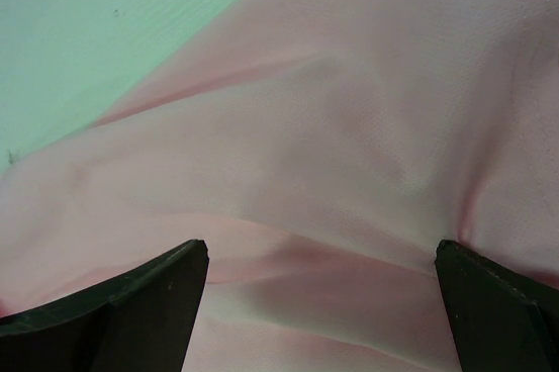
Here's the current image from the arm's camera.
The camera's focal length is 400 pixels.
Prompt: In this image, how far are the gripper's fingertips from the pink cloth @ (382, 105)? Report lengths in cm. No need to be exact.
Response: 6 centimetres.

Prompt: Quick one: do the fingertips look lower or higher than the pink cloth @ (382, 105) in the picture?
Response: Lower.

